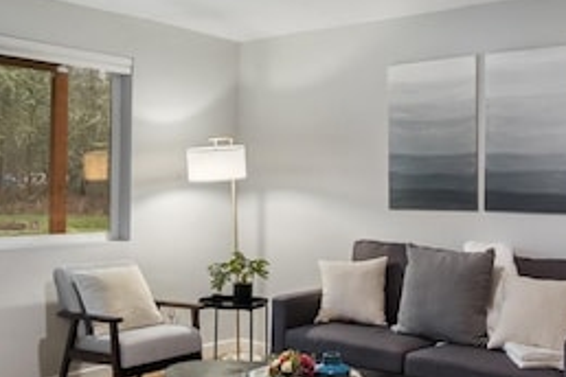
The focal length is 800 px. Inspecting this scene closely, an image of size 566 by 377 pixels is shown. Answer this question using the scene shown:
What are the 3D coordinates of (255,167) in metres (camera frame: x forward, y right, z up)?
(5.87, -0.20, 0.15)

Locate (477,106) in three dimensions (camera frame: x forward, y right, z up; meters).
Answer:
(4.66, 1.15, 0.49)

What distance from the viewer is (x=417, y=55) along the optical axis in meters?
4.97

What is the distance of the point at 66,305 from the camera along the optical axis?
4.50 metres

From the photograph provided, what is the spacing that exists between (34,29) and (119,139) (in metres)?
0.91

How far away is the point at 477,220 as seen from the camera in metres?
4.69

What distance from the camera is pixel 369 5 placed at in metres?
4.78

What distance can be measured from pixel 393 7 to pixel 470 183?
1165 mm

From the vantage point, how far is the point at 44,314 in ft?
15.4

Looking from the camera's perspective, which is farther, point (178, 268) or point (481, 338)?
point (178, 268)

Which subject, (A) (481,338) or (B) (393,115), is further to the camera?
(B) (393,115)

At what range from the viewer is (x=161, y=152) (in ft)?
17.6

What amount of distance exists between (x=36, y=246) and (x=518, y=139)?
2.85 meters

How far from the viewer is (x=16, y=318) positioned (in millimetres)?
4558

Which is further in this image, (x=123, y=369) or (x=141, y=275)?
(x=141, y=275)

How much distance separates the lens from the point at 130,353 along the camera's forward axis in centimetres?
418

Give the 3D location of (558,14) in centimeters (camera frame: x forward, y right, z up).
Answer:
(437, 154, 97)

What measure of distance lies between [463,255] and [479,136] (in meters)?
0.78

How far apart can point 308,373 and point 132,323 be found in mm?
1657

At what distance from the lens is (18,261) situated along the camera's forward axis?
4586 mm

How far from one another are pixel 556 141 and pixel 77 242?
288 centimetres
